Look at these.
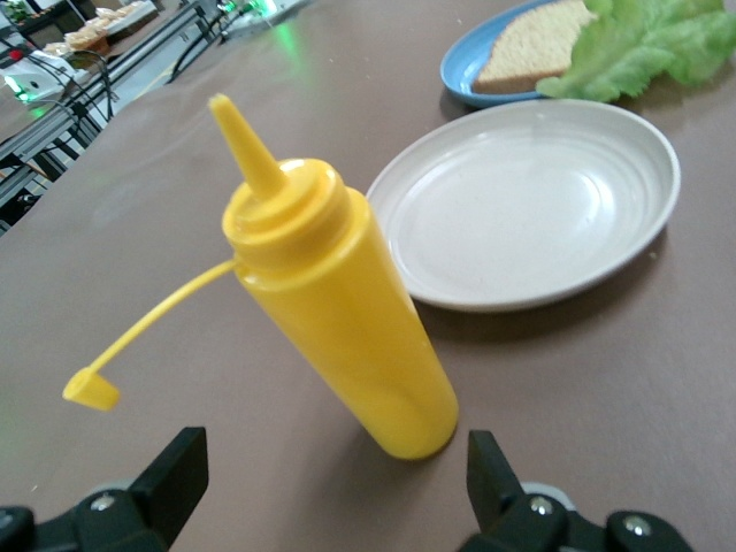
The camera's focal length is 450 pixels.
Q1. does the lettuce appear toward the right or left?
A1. Right.

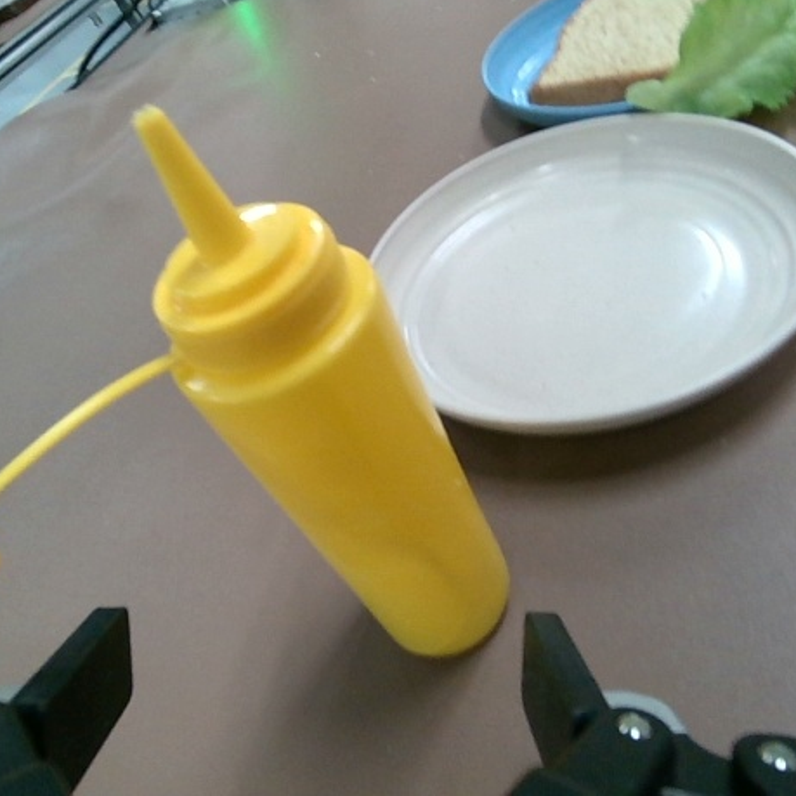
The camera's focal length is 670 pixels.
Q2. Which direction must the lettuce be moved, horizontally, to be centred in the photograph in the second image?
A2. Left.

